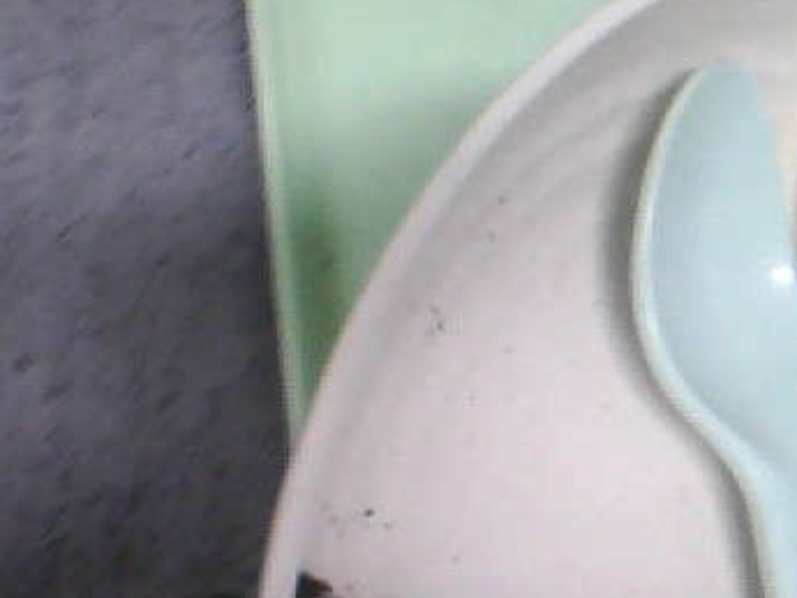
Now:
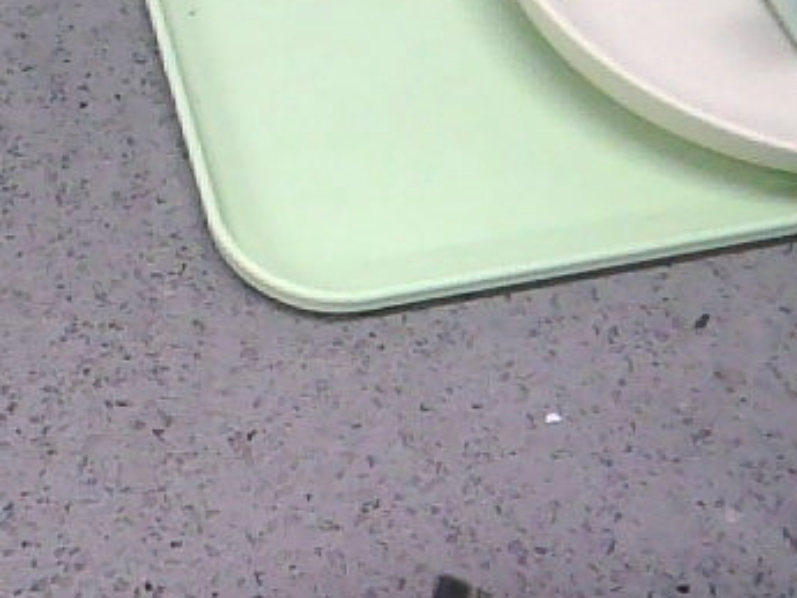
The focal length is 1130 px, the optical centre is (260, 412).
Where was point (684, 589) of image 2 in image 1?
out of view
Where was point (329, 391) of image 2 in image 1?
out of view
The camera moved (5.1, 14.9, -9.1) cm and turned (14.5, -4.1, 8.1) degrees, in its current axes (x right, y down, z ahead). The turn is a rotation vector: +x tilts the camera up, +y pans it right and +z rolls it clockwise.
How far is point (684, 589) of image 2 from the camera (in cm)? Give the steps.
Same point in image 1: out of view, so can't triangulate
Depth ≈ 26.9 cm
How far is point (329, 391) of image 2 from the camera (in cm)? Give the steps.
Same point in image 1: out of view, so can't triangulate
Depth ≈ 28.9 cm
